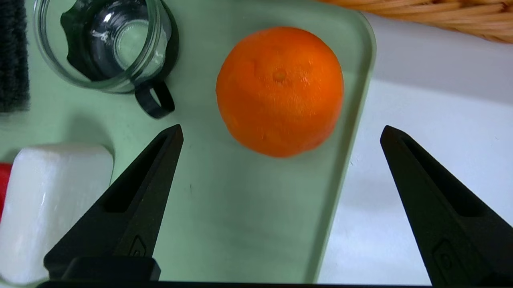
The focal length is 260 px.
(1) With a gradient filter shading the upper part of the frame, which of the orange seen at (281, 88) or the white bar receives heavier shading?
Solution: the orange
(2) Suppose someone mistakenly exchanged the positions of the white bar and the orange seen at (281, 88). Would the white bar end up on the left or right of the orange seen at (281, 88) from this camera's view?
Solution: right
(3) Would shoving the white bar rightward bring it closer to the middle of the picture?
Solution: yes
